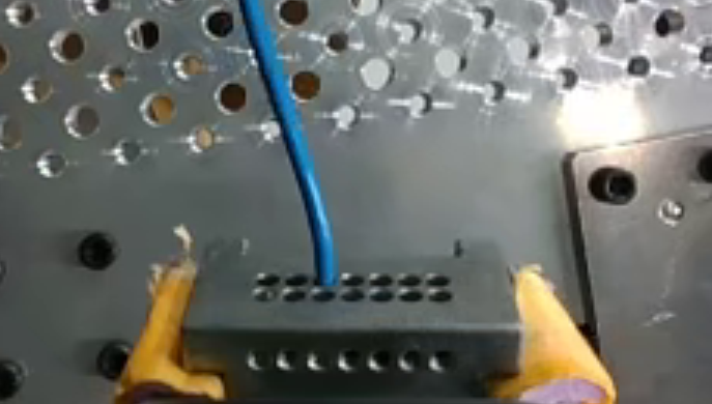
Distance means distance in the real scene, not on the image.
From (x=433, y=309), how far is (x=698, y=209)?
0.549 feet

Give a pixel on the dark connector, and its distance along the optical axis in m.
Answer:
(349, 321), 0.111 m

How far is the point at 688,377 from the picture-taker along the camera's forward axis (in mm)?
264

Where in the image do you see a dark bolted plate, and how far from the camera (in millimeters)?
(676,290), 260 millimeters

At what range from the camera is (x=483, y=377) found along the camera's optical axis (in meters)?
0.112

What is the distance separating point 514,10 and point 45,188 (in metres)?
0.135

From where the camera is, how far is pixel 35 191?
0.248m

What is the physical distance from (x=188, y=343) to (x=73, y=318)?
15.3 centimetres

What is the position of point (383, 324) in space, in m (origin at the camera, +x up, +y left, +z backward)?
(-0.014, -0.003, -0.111)

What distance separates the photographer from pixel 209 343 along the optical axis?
0.111 meters

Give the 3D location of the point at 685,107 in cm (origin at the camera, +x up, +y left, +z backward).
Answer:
(2.6, -9.1, -26.0)

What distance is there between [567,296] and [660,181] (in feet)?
0.133

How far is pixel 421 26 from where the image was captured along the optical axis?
0.825 feet

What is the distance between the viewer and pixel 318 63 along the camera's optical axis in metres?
0.250

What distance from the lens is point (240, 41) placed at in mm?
248

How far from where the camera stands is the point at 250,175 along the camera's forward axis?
25.2cm
